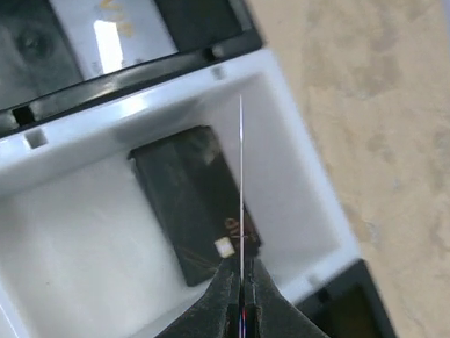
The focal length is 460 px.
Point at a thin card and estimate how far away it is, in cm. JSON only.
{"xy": [240, 182], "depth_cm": 29.0}
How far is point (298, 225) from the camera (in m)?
0.257
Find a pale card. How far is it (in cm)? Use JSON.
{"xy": [101, 6], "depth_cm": 26.7}
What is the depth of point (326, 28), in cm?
35.8
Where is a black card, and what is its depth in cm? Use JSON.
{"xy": [194, 205], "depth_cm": 28.1}
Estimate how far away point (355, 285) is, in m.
0.245
